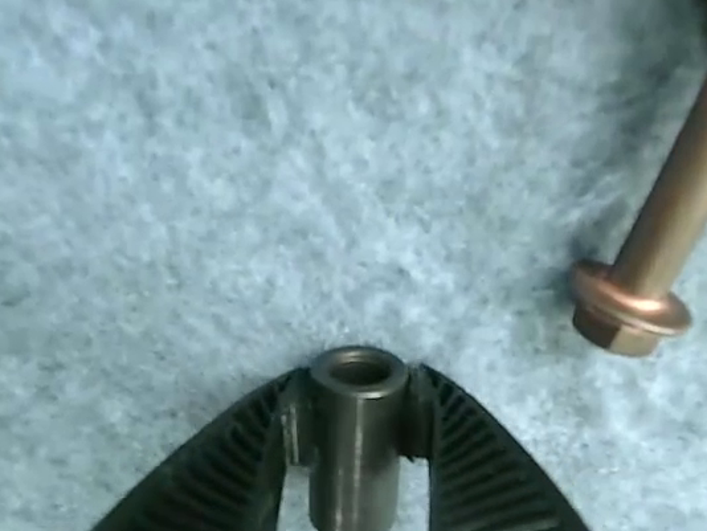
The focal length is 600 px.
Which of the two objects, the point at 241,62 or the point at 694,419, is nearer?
the point at 241,62

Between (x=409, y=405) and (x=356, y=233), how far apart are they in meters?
0.03

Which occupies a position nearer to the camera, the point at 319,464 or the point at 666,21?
the point at 666,21

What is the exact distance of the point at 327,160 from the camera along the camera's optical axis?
3.91 inches

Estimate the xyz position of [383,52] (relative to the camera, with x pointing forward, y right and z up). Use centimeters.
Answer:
(9.2, 0.5, 3.3)

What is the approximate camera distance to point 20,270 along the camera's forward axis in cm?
10.9

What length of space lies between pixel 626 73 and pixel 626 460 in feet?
0.26

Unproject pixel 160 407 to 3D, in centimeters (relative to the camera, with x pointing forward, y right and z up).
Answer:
(12.1, -3.9, -2.9)

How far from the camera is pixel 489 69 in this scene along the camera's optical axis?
0.305 ft

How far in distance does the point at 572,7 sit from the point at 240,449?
0.280 feet

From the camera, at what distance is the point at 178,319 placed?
11.2 centimetres

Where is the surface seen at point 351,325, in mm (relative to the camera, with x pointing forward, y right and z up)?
(112, 0, -11)

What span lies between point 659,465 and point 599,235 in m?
0.06

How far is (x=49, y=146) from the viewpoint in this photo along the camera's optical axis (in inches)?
3.92

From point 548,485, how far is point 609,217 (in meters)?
0.05

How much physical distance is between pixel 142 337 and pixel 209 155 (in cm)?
3.9

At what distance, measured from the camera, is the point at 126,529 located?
3.20 inches

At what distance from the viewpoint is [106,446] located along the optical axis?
0.12 meters

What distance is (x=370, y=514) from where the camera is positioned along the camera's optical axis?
0.369 ft

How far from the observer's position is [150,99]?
9.6 centimetres
